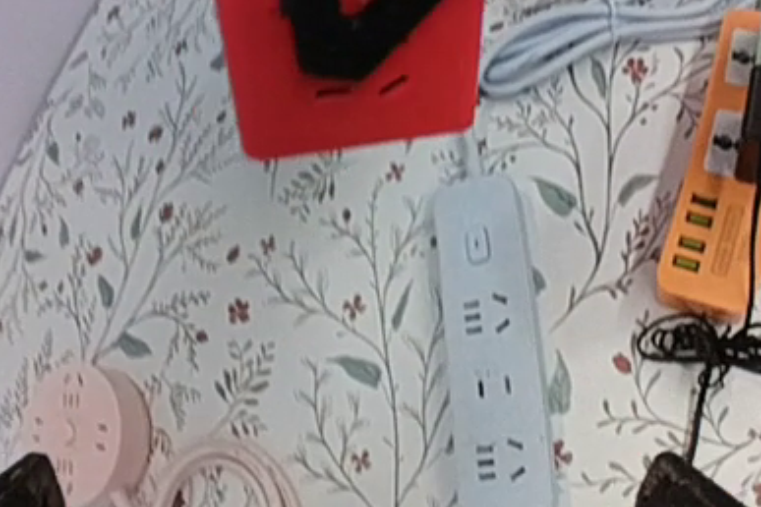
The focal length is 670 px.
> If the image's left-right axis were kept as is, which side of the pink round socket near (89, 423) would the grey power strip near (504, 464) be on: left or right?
right
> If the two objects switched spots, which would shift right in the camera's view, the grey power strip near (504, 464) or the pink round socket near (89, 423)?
the pink round socket
